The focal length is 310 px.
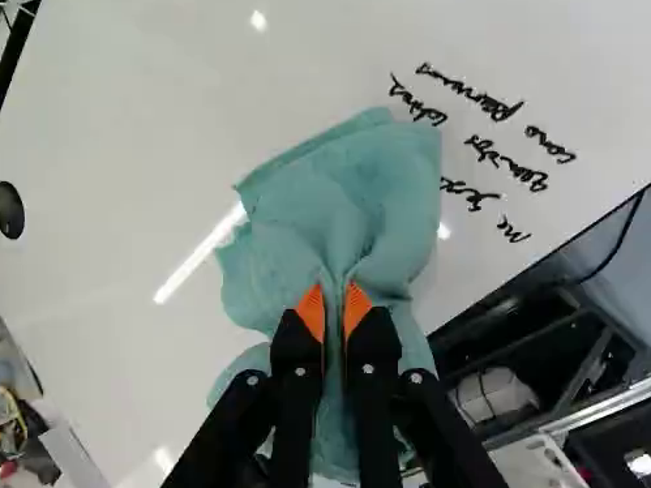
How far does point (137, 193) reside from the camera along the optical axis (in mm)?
372

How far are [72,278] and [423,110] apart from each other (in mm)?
506

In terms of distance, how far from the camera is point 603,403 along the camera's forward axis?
0.41m

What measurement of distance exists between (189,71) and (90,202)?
22.4 centimetres

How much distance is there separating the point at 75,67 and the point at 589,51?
0.52 metres

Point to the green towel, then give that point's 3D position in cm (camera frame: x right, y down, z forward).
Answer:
(333,219), at (0.5, -1.6, 21.0)

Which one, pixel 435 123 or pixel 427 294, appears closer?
pixel 435 123

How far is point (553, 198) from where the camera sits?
0.22m

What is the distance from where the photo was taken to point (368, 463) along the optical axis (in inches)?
3.66

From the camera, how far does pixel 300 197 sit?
0.724 ft

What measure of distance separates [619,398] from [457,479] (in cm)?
49.1

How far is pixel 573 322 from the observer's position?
0.61 metres

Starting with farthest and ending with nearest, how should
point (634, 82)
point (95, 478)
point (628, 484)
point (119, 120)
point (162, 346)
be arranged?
point (95, 478)
point (628, 484)
point (162, 346)
point (119, 120)
point (634, 82)

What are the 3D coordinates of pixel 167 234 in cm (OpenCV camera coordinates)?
(-18.3, -1.1, 36.4)

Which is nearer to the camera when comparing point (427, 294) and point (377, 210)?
point (377, 210)

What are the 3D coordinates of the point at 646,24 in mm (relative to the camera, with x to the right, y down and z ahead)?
(205, -141, 187)

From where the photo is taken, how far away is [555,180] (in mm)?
219

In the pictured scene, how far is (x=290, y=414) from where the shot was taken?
109 mm
